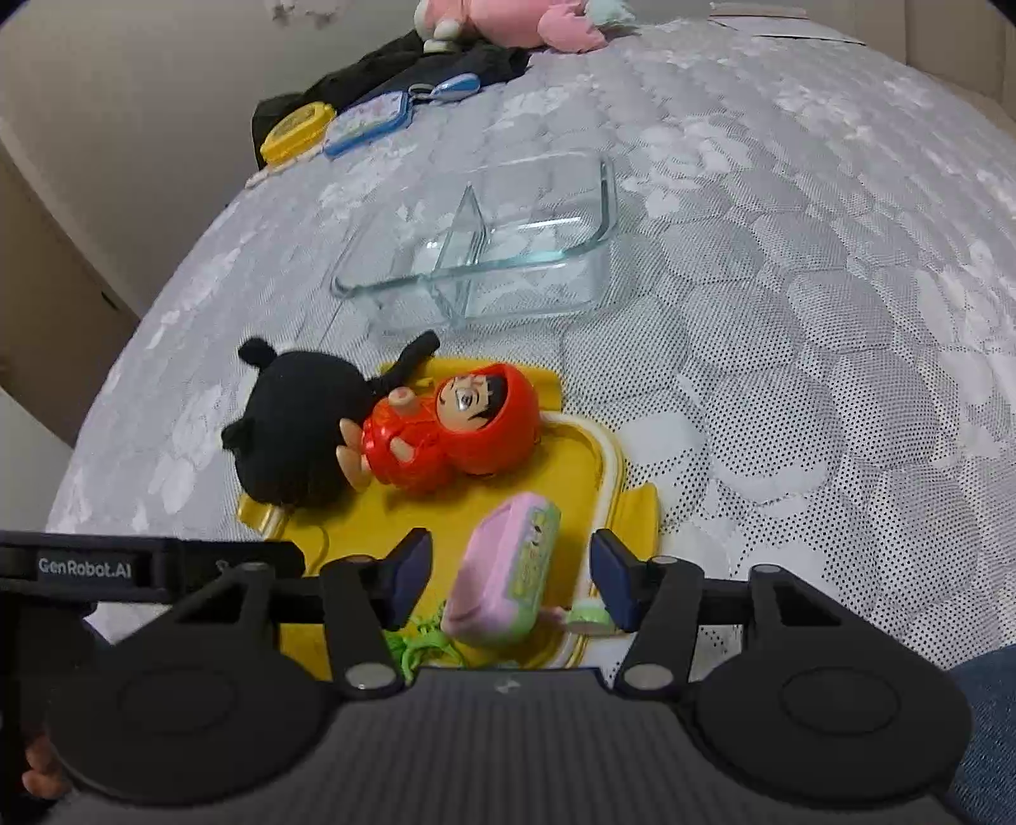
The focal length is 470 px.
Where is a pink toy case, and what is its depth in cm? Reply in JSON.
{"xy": [508, 571], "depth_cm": 15.3}
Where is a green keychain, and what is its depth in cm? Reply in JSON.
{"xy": [418, 641], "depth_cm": 18.3}
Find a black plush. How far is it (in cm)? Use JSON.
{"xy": [298, 432], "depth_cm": 21.2}
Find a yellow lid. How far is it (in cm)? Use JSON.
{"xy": [564, 481], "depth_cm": 22.1}
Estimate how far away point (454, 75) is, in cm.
62.1
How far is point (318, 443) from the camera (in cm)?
21.7
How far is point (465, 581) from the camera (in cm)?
17.1
